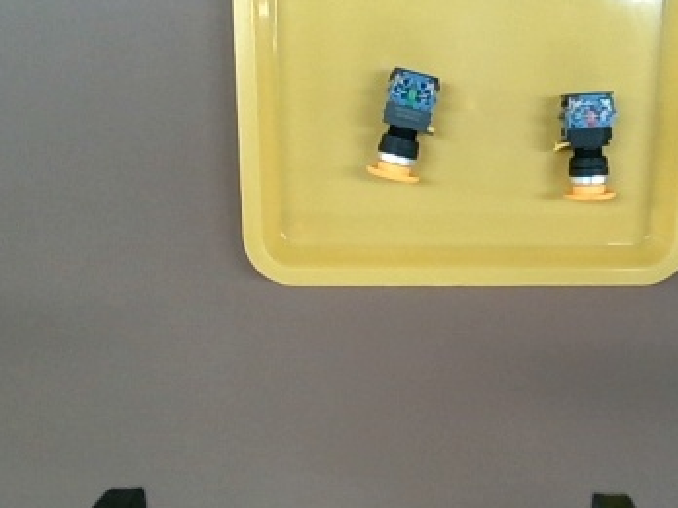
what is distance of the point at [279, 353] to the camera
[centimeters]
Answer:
60.6
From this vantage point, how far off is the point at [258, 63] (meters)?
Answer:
0.530
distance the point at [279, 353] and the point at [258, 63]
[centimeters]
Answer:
22.4
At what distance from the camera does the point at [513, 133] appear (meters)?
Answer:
0.553
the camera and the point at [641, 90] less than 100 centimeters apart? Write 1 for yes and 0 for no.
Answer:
1
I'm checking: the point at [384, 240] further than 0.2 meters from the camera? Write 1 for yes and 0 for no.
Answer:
1
